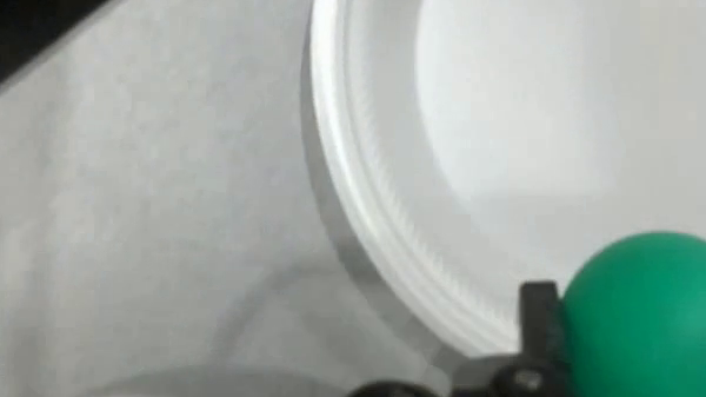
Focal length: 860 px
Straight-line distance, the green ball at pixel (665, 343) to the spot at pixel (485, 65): 17.3 cm.
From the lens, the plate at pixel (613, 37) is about 30.0 cm away.
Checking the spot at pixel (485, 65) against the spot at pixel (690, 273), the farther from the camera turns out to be the spot at pixel (485, 65).
